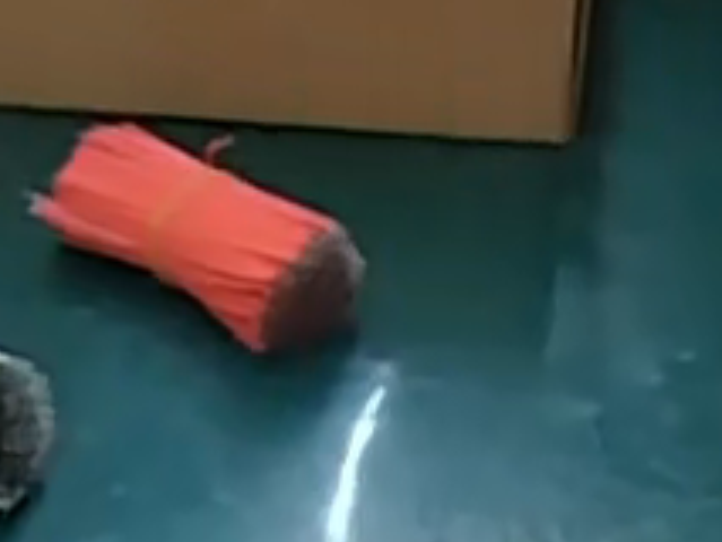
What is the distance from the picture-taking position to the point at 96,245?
0.533 meters

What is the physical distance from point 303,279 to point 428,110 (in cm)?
12.5

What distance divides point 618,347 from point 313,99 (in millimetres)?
143

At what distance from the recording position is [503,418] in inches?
18.97

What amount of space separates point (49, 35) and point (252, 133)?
0.075m

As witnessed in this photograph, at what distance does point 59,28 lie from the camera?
570 mm

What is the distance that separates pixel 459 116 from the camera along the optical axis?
23.92 inches

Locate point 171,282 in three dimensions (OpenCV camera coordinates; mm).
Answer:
(-49, 3, 523)

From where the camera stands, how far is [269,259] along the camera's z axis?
49.7 centimetres

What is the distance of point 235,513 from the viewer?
450 mm

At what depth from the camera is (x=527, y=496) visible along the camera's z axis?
1.495ft

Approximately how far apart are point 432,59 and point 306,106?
0.045m

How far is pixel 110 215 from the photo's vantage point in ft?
1.722

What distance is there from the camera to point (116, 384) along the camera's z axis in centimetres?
49.1

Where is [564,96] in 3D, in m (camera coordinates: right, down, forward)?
(0.062, -0.054, 0.598)

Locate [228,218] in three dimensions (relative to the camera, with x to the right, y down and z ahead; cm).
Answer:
(-3.4, -1.4, 50.9)
